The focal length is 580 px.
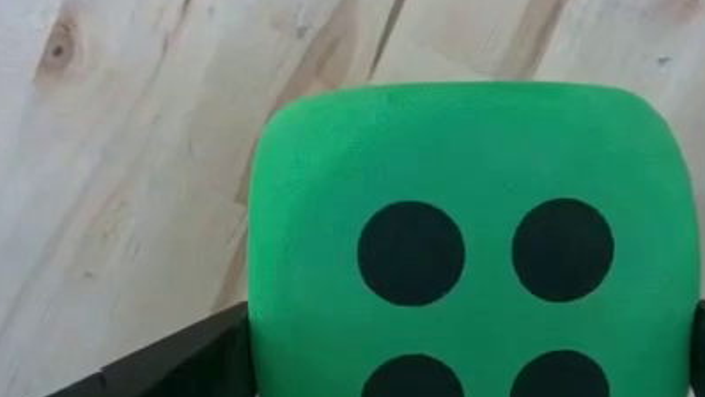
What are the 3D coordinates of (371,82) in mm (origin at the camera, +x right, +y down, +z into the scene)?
(6, -33, 168)

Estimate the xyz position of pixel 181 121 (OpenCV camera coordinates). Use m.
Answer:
(-0.048, -0.022, 0.172)

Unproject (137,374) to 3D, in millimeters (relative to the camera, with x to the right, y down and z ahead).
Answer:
(-27, 23, 76)

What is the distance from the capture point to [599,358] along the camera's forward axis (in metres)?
0.089

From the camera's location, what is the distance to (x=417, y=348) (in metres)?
0.091

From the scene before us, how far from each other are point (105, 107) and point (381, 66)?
0.079 metres

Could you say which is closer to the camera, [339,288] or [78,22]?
[339,288]

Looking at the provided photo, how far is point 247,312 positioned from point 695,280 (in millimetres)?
77

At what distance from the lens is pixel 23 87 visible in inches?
6.85

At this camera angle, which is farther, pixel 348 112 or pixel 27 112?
pixel 27 112

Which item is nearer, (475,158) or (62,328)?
(475,158)

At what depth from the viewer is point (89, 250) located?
0.176 metres

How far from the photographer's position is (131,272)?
176 mm

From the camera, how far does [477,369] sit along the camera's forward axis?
0.297 ft

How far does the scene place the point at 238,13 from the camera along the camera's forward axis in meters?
0.169

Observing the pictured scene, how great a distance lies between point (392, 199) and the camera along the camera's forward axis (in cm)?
8.9

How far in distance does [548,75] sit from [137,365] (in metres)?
0.135

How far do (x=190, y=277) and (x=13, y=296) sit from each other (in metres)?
0.051

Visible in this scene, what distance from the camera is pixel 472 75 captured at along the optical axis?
166 millimetres
